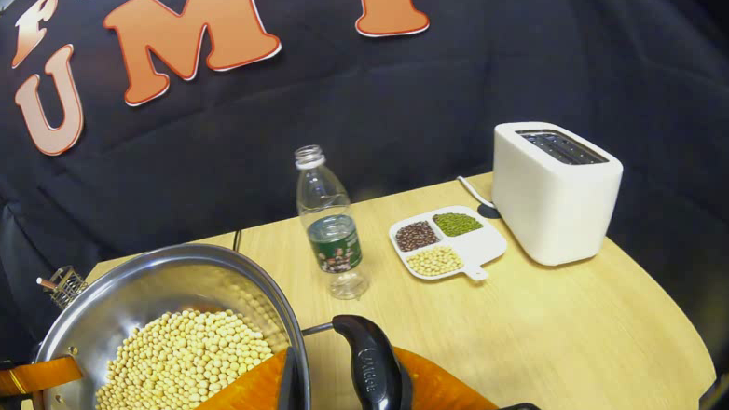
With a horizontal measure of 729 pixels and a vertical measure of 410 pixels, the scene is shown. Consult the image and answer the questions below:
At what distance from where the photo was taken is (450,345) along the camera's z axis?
0.282m

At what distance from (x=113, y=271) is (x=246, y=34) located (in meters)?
0.494

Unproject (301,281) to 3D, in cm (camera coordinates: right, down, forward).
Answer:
(-9.1, 12.7, 41.4)

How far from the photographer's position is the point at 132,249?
22.15 inches

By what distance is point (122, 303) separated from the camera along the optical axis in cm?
19.1

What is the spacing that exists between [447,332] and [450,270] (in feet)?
0.309

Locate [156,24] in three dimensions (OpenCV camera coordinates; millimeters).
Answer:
(-372, -396, 351)

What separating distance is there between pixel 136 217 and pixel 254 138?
347 mm

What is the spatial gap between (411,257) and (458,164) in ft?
1.173

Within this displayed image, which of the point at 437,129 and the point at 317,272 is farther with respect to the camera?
the point at 437,129

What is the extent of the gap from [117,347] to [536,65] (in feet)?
3.016

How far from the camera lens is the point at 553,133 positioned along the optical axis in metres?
0.393

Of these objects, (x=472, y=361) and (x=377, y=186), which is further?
(x=377, y=186)

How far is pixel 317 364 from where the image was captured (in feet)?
0.920

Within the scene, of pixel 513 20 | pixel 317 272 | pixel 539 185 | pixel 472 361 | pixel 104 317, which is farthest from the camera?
pixel 513 20

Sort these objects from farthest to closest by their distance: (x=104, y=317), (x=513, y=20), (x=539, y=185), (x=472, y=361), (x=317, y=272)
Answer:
1. (x=513, y=20)
2. (x=317, y=272)
3. (x=539, y=185)
4. (x=472, y=361)
5. (x=104, y=317)

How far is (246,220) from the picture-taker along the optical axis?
0.623 m

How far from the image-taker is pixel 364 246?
0.463 m

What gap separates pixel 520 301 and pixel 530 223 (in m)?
0.113

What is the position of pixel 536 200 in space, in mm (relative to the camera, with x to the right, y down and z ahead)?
(212, -8, 323)

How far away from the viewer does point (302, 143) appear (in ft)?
1.899

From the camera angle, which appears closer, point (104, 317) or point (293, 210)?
point (104, 317)

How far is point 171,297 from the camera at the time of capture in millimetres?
209
